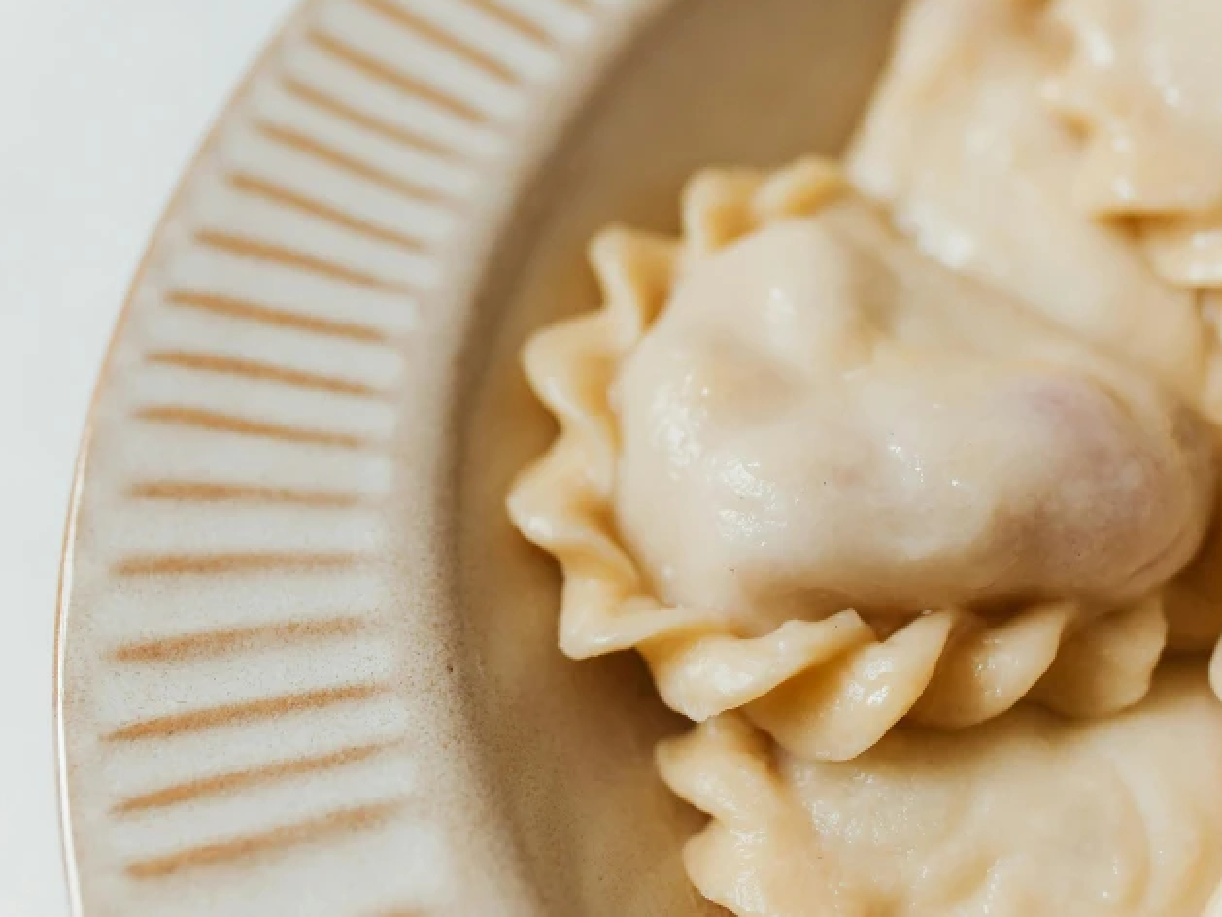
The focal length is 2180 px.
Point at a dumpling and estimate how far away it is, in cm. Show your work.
Pixel: (848, 476)
Opposite edges: (527, 366), (1162, 581)
Size in the image = √((1162 - 527)² + (581 - 366)²) = 670 px
True size ≈ 6.6 cm
Depth = focal length × true size / size in the image = 2180 × 6.6 / 670 = 21.5 cm
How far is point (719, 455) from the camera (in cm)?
21.2
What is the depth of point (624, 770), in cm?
21.7
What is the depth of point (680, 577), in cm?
21.6
